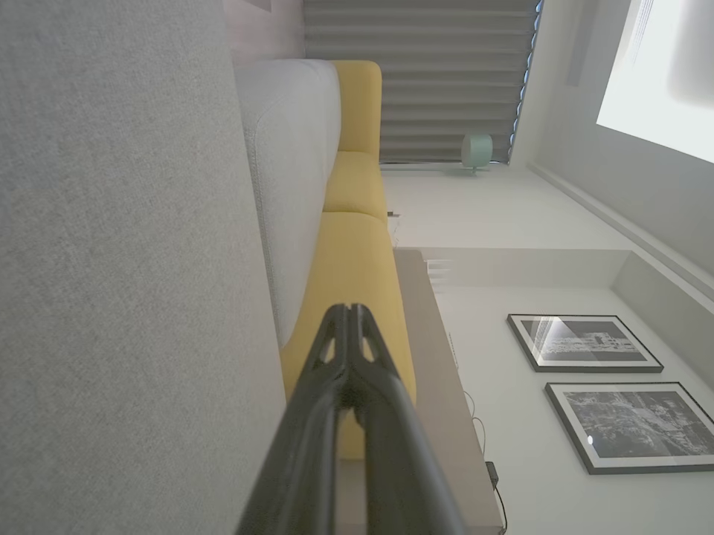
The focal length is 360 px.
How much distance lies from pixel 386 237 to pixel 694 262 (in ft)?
5.86

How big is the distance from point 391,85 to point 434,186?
1140mm

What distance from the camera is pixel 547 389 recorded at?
1.56 meters

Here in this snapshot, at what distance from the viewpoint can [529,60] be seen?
3.44 metres

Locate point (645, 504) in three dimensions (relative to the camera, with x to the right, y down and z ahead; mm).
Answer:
(956, 784, 1142)

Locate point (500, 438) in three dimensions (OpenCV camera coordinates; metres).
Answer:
(0.546, 0.651, 1.363)

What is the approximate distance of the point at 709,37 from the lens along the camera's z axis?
1956 mm

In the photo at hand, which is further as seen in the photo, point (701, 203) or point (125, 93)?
point (701, 203)

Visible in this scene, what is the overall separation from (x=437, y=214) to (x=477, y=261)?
1.830 ft

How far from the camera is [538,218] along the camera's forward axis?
2597 millimetres

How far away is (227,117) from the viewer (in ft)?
1.22

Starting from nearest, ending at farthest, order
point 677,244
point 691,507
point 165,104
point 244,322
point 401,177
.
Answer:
point 165,104 < point 244,322 < point 691,507 < point 677,244 < point 401,177

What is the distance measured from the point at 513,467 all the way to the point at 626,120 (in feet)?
8.35

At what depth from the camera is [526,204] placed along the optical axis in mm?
2843

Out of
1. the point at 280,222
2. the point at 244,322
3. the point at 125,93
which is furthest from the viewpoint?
the point at 280,222

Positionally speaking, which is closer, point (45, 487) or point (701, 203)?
point (45, 487)

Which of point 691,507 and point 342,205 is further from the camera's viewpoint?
point 342,205

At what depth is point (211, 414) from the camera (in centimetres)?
30.4

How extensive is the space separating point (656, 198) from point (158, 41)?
9.553ft

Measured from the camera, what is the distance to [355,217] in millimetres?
1772

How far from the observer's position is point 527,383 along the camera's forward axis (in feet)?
5.25

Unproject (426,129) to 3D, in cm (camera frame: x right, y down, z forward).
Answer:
(70.2, -139.5, 375.2)

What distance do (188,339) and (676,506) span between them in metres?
1.65
